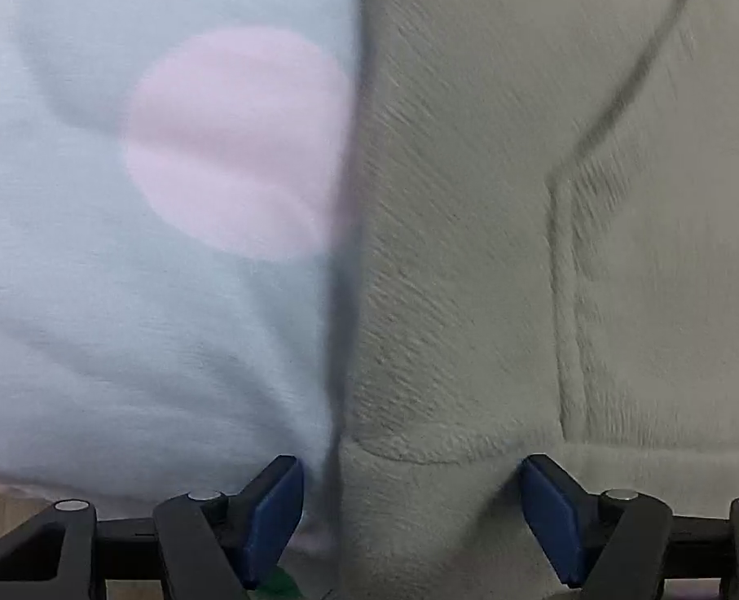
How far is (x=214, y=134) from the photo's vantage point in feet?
0.453

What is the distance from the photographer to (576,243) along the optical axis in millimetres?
156

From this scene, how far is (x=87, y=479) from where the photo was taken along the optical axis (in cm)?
13.2

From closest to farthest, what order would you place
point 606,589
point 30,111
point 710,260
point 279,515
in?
point 606,589 < point 279,515 < point 30,111 < point 710,260

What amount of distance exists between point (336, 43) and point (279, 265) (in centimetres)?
5.9

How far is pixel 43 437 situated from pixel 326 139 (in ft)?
0.328

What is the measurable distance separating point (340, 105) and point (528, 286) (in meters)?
0.065

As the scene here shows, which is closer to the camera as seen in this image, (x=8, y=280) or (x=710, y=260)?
(x=8, y=280)

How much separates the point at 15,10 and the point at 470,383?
0.504ft

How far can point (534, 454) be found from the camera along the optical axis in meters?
0.146

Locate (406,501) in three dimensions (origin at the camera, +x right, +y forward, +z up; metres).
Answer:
(0.008, 0.133, -0.046)

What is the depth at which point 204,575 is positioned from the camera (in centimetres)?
7.4

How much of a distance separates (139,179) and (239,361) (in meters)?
0.049

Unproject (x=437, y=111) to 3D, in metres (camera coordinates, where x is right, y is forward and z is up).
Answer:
(0.016, 0.142, 0.046)

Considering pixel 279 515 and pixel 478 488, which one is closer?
pixel 279 515

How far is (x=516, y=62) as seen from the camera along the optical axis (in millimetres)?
150

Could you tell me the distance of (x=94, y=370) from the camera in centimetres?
13.0

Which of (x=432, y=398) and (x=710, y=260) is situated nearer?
(x=432, y=398)

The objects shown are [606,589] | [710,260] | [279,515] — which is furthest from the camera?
[710,260]

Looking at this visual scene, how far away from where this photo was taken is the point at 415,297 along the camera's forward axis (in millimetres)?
136

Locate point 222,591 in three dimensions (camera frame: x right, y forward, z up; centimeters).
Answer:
(-2.0, 7.0, -3.7)

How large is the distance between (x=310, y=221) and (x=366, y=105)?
32 millimetres

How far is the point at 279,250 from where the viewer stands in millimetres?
141
